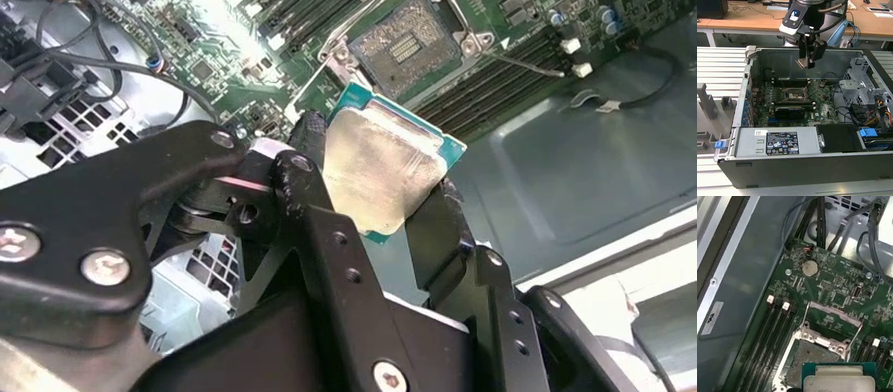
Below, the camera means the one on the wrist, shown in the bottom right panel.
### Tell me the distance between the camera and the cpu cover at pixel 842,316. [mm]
It's 318mm away.

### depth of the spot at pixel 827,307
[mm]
Its depth is about 321mm.

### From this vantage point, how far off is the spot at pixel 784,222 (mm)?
Depth: 295mm.

